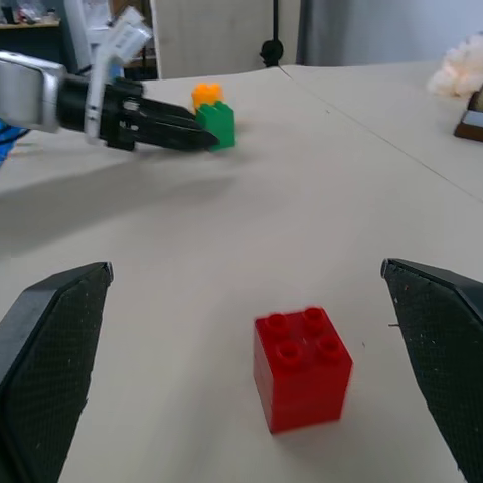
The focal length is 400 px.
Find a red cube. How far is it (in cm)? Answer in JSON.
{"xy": [302, 368], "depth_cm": 14.6}
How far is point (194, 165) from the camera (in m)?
0.384
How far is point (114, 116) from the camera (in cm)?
34.9
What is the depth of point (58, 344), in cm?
7.1
